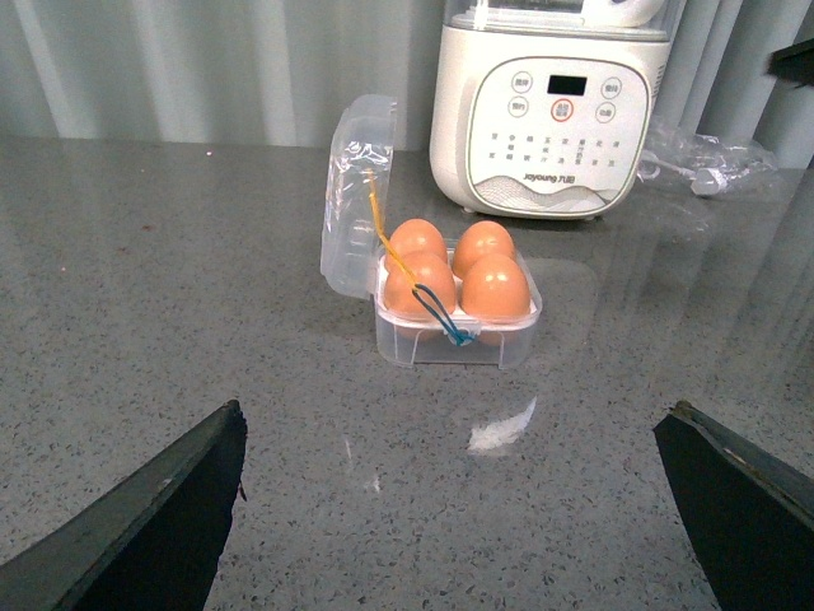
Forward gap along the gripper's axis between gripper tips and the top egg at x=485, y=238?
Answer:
23.3 centimetres
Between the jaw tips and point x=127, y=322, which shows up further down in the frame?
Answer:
the jaw tips
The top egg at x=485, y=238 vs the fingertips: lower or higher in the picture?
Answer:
higher
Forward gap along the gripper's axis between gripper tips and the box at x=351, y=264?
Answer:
17.5 centimetres
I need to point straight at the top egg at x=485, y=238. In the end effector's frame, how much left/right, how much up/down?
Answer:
4.3 centimetres right, 5.4 centimetres down
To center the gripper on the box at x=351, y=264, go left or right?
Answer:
left
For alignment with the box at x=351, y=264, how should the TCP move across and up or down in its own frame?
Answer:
3.8 centimetres left, 4.6 centimetres down
